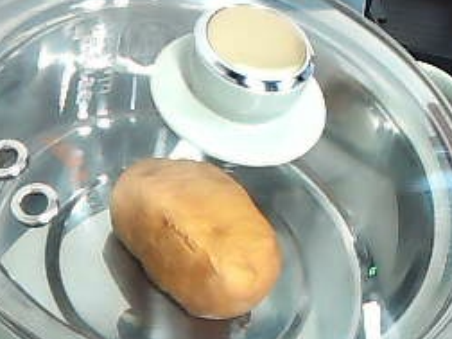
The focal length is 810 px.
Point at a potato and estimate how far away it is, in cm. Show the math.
Position in the image: (187, 219)
Endpoints: (130, 167), (262, 299)
Size in pixels = √((262 - 130)² + (299 - 167)²) = 187 px
Physical size ≈ 9.1 cm
Depth = focal length · physical size / size in pixels = 810 · 9.1 / 187 = 39.4 cm
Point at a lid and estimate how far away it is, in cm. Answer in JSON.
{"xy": [31, 106], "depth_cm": 38.2}
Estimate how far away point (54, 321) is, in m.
0.28
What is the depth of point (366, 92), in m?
0.42
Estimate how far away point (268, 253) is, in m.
0.38
